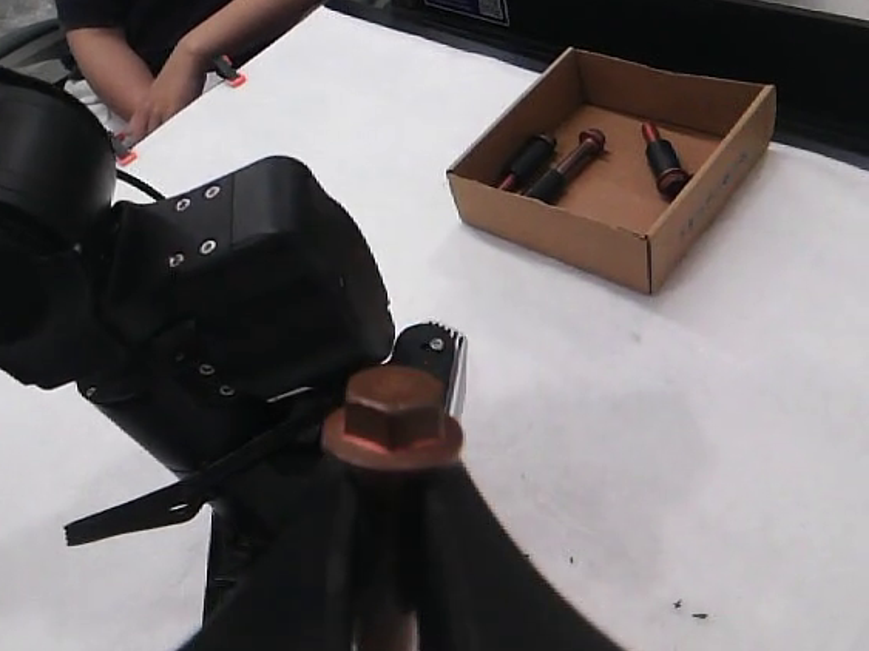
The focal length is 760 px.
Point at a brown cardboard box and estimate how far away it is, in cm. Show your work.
Position in the image: (545, 225)
Endpoints: (507, 111), (729, 198)
Apparent span = sqrt((729 - 507)**2 + (198 - 111)**2) = 238 px
Real span ~ 15.2 cm
Distance = focal length * real span / apparent span = 760 * 15.2 / 238 = 48.5 cm
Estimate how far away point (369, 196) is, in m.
0.57
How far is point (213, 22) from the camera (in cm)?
88.4
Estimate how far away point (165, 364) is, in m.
0.24
